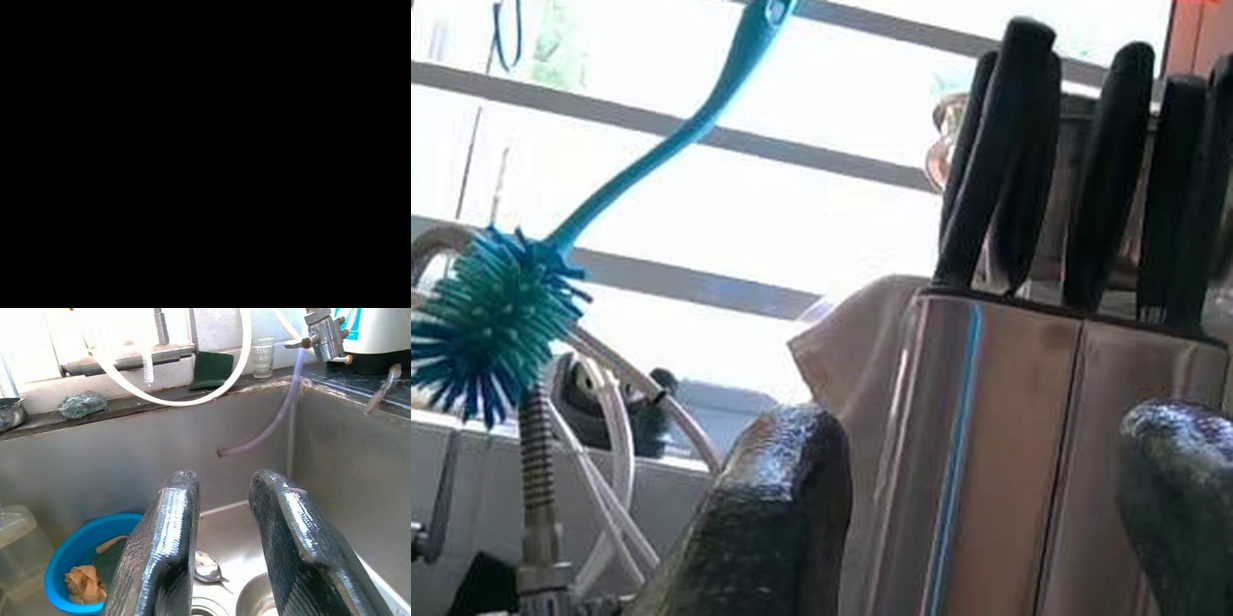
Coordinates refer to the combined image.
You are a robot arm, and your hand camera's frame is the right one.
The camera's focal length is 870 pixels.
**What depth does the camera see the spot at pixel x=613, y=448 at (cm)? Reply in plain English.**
That's 55.7 cm.

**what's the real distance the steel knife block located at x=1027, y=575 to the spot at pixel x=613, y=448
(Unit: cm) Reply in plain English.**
I'd say 36.0 cm.

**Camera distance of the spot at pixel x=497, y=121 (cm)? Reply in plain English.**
61.3 cm or so.

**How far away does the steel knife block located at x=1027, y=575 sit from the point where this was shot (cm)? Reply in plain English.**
I'd estimate 25.8 cm.

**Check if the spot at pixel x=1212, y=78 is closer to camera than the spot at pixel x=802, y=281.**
yes

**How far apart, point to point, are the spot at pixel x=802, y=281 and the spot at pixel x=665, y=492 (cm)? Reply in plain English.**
About 17.3 cm apart.

